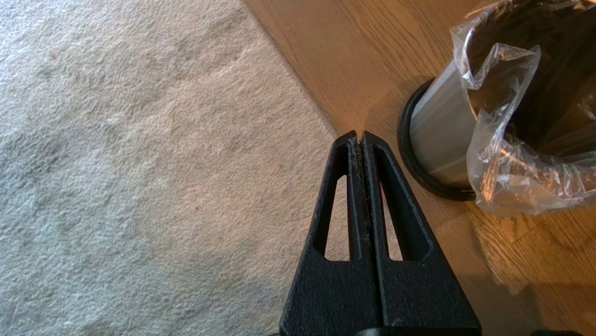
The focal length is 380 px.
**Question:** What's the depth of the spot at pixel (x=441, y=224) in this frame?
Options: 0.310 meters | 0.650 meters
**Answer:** 0.650 meters

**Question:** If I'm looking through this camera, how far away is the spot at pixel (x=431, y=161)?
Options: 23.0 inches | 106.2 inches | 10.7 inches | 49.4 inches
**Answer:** 23.0 inches

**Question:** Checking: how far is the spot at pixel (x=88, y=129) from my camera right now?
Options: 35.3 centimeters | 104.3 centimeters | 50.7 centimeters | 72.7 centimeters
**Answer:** 72.7 centimeters

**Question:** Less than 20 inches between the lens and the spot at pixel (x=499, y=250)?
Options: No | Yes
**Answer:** No

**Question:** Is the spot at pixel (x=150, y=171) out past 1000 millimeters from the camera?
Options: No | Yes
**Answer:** No

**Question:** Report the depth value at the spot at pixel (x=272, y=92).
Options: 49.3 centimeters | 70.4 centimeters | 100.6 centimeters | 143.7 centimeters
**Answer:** 70.4 centimeters

